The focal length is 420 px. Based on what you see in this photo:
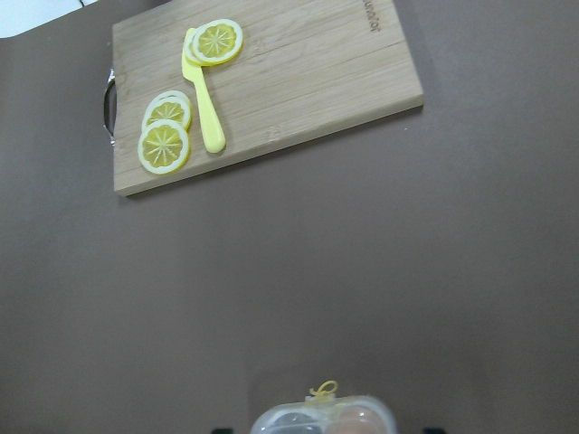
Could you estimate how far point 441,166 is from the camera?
368 mm

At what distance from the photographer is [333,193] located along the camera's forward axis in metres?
0.390

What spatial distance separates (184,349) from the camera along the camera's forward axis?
1.270 feet

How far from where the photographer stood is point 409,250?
354 mm

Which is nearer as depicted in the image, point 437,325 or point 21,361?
point 437,325

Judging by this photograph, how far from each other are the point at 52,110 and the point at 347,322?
0.465m

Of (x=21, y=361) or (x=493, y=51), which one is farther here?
(x=21, y=361)

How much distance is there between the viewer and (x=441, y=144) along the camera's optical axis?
37.4 centimetres

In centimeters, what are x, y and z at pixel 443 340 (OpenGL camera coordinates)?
(11.9, -9.7, -32.5)

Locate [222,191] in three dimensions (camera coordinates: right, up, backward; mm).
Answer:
(-70, 25, -427)

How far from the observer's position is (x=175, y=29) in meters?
0.496

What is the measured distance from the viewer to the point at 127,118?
1.557ft

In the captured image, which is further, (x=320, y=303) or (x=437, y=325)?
(x=320, y=303)

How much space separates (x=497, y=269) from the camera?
1.080 feet

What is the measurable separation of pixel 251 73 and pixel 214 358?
0.942 ft

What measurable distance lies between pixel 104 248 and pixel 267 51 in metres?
0.274

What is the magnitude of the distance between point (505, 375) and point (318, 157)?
239mm

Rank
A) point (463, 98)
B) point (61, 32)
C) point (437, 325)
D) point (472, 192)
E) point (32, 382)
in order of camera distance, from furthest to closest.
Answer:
1. point (61, 32)
2. point (32, 382)
3. point (463, 98)
4. point (472, 192)
5. point (437, 325)

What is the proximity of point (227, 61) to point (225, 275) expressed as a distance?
23.3 cm

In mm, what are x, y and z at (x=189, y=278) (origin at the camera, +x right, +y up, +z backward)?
(-99, -61, -408)

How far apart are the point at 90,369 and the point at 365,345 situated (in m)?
0.270

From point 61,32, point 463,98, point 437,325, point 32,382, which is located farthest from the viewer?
point 61,32

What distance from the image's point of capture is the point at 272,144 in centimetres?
41.0
